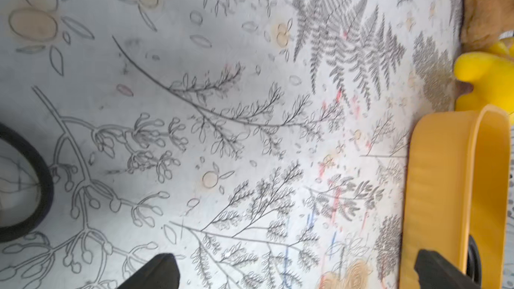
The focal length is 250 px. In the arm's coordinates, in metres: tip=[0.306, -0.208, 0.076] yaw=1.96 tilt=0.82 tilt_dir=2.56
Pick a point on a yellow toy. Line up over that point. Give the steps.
Yellow toy: at (506, 73)
Going straight down, the gripper lands at: (216, 211)
Error right in the picture ≈ 0.357 m
Error up in the picture ≈ 0.095 m
Picture right, in the arm's axes = (cos(yaw), sin(yaw)) = (cos(1.96), sin(1.96)) = (-0.379, 0.925)
Picture up, in the arm's axes = (-sin(yaw), cos(yaw)) = (-0.925, -0.379)
Move = error right × picture right + error up × picture up = 0.357 × (-0.379, 0.925) + 0.095 × (-0.925, -0.379) = (-0.223, 0.294) m
New position = tip + move = (0.306, -0.208) + (-0.223, 0.294) = (0.083, 0.086) m
Distance to move = √((-0.223)² + 0.294²) = 0.369 m
Lined up to begin with (within 0.02 m)? 0.369 ≥ 0.02, so no
